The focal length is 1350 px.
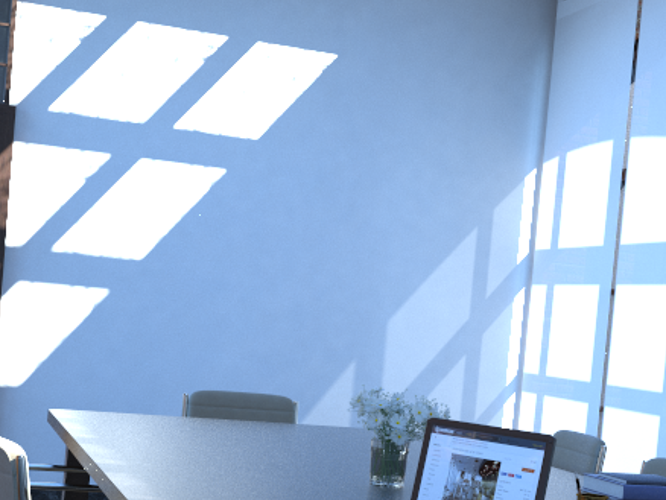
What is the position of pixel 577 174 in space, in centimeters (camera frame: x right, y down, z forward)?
(162, -51, 895)

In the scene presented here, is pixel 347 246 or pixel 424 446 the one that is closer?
pixel 424 446

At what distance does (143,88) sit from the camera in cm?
888

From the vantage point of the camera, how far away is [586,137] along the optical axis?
8.88 meters

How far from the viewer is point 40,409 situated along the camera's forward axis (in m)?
8.64

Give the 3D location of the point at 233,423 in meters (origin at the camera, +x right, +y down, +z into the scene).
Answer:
(-0.44, 0.77, 6.01)

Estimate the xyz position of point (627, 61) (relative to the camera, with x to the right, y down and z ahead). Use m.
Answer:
(1.84, -1.18, 8.43)

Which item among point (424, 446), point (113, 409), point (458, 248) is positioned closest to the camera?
point (424, 446)

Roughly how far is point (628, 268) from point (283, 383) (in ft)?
8.10

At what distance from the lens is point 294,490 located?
3817mm

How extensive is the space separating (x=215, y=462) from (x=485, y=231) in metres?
5.39

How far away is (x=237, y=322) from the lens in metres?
9.00

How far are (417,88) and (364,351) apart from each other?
72.4 inches

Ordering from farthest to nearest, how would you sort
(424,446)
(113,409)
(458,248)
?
(458,248), (113,409), (424,446)

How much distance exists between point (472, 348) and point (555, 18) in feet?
7.94

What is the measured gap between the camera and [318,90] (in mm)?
9189

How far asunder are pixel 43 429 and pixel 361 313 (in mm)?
2205

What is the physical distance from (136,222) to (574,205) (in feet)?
9.36

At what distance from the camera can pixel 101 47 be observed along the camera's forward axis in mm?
8813

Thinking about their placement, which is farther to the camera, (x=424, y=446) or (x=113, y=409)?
(x=113, y=409)

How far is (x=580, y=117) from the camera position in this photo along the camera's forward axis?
29.5 feet

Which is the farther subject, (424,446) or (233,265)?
(233,265)

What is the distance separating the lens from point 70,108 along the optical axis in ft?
28.7
